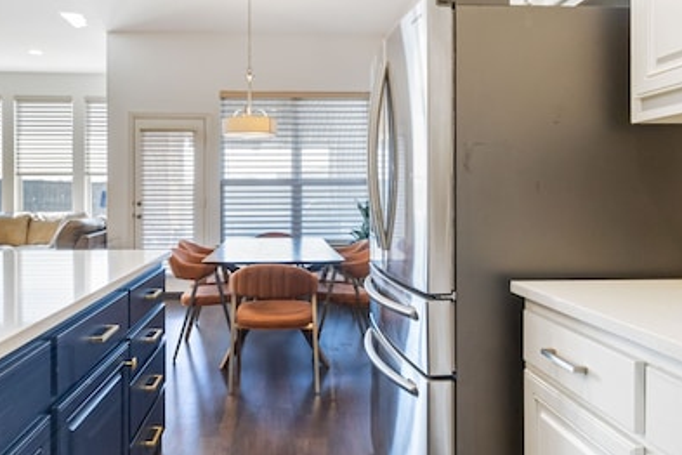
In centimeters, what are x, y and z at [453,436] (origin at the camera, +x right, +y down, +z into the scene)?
(32, 60, 150)

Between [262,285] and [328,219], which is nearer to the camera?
[262,285]

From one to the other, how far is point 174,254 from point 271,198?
2.23m

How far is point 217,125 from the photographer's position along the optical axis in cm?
557

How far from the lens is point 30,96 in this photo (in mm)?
6911

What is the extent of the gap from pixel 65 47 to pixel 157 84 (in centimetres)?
148

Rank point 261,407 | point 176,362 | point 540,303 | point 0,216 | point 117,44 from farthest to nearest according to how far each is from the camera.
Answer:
point 0,216
point 117,44
point 176,362
point 261,407
point 540,303

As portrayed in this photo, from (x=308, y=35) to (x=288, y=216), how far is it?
2.04 meters

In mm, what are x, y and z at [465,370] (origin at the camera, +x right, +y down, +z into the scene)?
(351, 409, 1501)

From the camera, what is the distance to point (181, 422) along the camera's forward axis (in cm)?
250

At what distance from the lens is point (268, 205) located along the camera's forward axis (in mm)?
5809

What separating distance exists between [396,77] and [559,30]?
0.49 meters

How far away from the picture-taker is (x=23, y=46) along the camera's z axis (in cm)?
572

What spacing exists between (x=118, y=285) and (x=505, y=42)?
1.33 meters

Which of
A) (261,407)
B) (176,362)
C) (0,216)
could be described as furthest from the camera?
(0,216)

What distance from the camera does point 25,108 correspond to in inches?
273

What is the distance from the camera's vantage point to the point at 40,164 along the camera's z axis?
6977 mm

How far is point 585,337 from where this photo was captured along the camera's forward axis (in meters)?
1.19

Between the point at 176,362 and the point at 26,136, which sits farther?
the point at 26,136

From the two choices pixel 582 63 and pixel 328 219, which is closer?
pixel 582 63

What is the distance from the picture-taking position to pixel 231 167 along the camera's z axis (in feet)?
18.7

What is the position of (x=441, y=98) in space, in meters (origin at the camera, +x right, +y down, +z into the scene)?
(0.28, -0.37, 1.48)

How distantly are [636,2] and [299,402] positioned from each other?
7.68 feet
